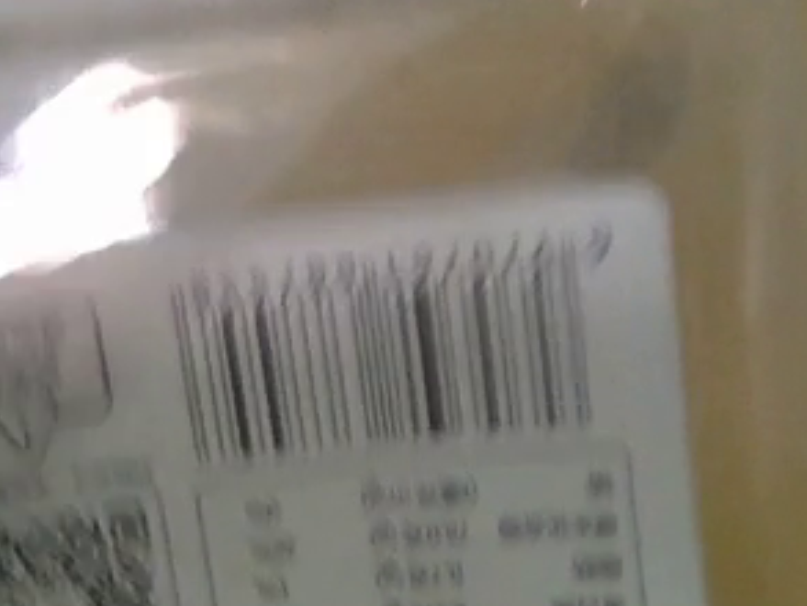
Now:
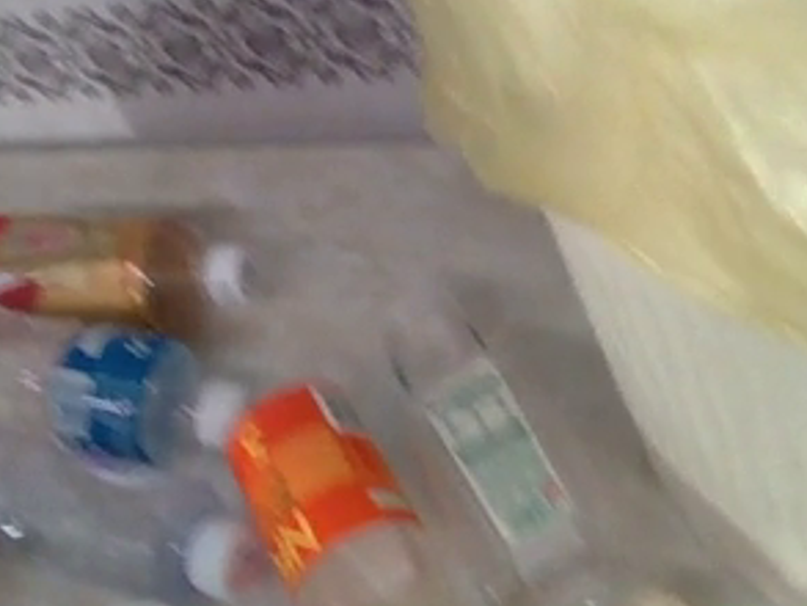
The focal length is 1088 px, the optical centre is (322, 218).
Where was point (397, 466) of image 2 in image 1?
out of view
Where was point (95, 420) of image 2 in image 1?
out of view
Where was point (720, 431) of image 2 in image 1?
out of view
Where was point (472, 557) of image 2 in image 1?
out of view
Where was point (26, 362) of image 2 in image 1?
out of view
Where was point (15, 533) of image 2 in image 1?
out of view
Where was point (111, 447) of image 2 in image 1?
out of view
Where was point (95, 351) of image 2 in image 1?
out of view
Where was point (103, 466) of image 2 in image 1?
out of view
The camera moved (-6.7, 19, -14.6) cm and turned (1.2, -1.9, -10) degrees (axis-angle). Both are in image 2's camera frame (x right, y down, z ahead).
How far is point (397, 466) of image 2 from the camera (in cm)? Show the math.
Same point in image 1: out of view, so can't triangulate
Depth by eye ≈ 46.4 cm
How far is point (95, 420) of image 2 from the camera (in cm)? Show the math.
Same point in image 1: out of view, so can't triangulate
Depth by eye ≈ 49.4 cm
